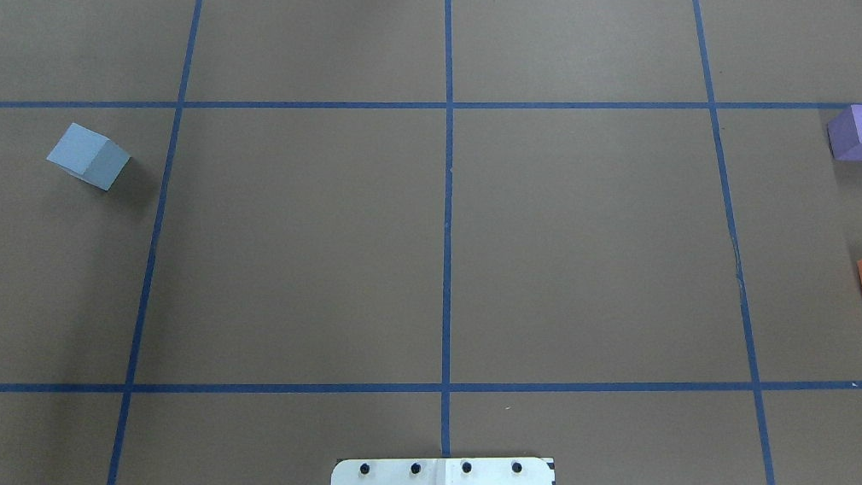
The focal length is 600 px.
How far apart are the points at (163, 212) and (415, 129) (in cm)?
37.1
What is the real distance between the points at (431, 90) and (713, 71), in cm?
44.0
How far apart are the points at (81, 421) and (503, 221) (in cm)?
58.8
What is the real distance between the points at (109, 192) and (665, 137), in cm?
80.5
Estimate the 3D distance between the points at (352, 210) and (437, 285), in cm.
16.2
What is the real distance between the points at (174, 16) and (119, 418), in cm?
59.5
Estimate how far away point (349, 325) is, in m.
0.786
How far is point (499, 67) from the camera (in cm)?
93.0
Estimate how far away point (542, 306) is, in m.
0.796
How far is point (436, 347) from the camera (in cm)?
77.6
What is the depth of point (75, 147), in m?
0.799
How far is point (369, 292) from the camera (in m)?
0.801
